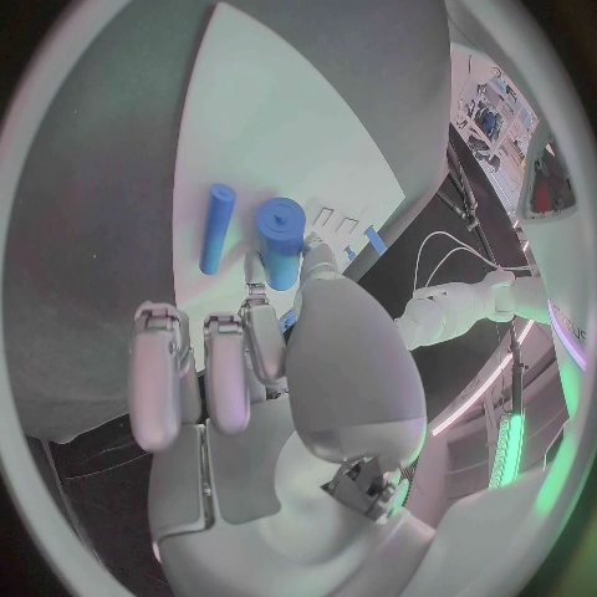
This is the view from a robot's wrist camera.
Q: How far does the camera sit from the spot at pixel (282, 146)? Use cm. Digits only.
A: 8.5
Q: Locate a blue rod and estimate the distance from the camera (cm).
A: (218, 226), 8.4 cm
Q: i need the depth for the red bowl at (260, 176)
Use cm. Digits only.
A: Not in view
